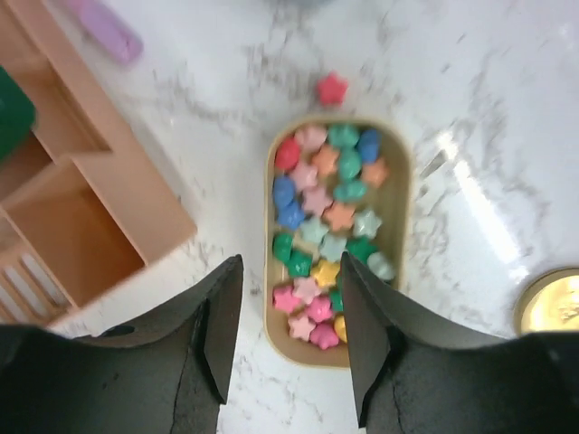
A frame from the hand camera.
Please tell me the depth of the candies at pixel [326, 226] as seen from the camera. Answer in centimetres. 28.2 centimetres
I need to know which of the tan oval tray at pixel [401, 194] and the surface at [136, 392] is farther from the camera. the tan oval tray at pixel [401, 194]
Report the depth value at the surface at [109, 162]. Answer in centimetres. 24.4 centimetres
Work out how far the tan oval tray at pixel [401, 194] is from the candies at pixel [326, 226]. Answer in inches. 2.5 inches
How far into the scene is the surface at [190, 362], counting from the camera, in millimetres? 75 millimetres
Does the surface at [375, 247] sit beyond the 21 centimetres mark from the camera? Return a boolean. true
